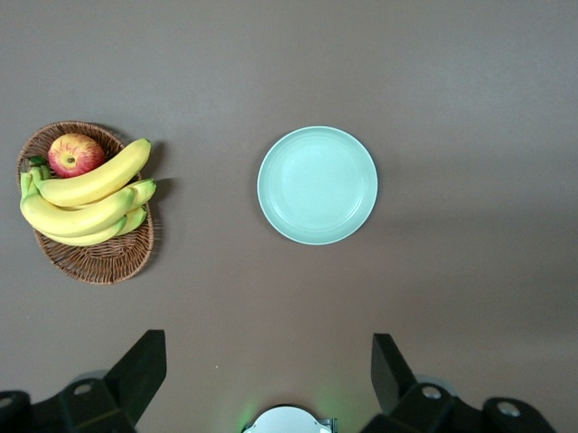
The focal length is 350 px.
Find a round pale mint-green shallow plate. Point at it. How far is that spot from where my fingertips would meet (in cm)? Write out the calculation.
Where the fingertips would meet: at (269, 352), depth ≈ 16.4 cm
Round pale mint-green shallow plate: at (318, 175), depth ≈ 59.7 cm
Ahead = object depth − fingertip depth = 59.7 − 16.4 = 43.3 cm
Right of the fingertips ≈ 5.5 cm
Down from the fingertips ≈ -13.9 cm
Total distance = √(ahead² + right² + down²) = √(43.3² + 5.5² + (-13.9)²) = 45.8 cm
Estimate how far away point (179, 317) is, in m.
0.668
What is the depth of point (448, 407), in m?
0.099
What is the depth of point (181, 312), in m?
0.666
